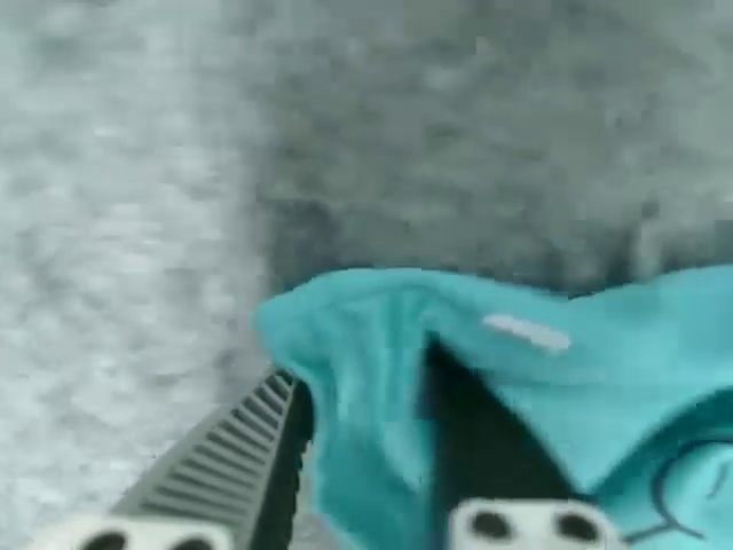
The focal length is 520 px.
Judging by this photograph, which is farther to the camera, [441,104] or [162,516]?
[441,104]

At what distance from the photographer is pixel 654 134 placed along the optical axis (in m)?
0.114

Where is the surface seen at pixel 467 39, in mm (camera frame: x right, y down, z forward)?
(23, -47, 106)

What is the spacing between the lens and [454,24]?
0.105m

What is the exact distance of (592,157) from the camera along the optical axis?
118 mm

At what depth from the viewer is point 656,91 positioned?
4.29 inches

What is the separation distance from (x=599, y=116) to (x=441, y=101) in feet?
0.112

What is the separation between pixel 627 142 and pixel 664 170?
0.011 meters

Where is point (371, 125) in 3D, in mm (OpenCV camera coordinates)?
(4, -33, 118)

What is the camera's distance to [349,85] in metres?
0.113

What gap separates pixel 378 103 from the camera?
11.5 centimetres

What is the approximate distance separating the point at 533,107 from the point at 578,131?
0.039 ft

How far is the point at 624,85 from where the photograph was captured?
10.9 centimetres

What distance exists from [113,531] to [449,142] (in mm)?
97

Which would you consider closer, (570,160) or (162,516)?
(162,516)

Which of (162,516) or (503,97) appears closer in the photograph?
(162,516)

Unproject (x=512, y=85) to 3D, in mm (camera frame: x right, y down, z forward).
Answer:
(33, -40, 111)

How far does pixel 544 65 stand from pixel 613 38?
14mm

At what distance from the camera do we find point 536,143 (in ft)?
0.386

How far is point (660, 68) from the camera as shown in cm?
10.7

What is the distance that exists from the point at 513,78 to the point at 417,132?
0.023m
